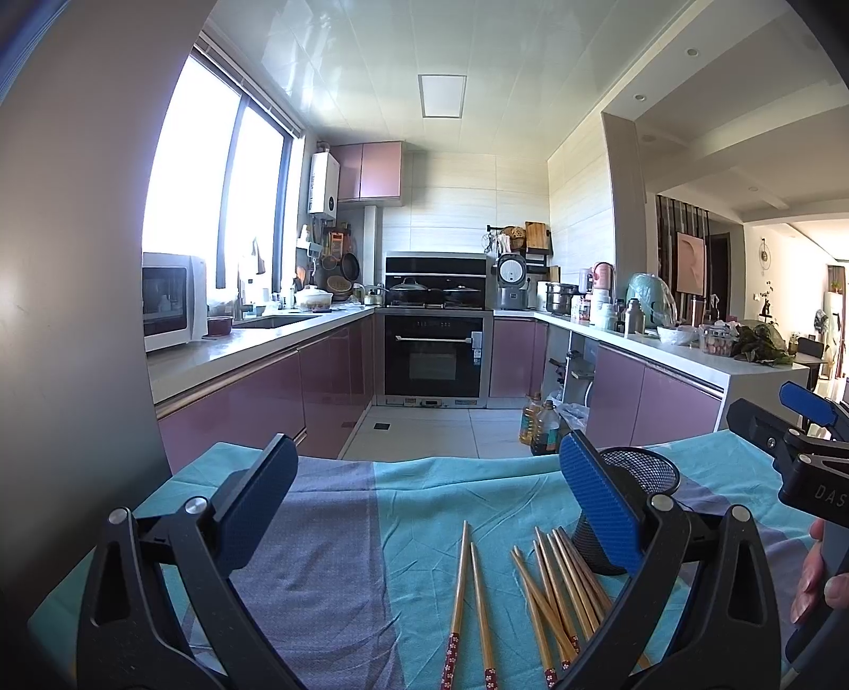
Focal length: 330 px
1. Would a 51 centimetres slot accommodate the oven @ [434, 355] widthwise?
No.
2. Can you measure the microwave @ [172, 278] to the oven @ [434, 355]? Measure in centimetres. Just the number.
200.2
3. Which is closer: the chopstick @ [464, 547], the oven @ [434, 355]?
chopstick
